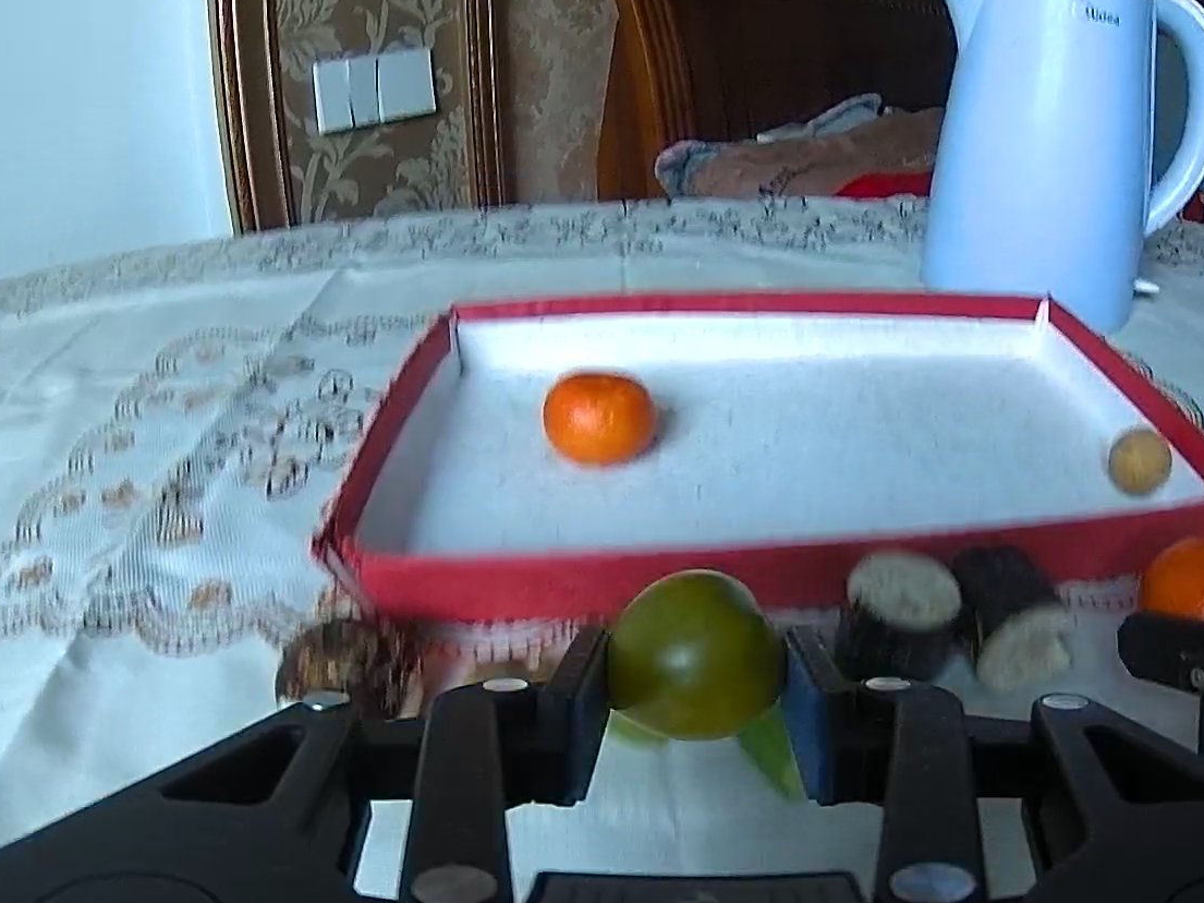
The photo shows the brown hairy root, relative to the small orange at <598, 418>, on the left.
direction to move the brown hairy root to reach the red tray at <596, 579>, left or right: right
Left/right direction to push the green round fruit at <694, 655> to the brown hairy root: left.
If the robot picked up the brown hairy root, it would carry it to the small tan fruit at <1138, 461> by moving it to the right in the frame.
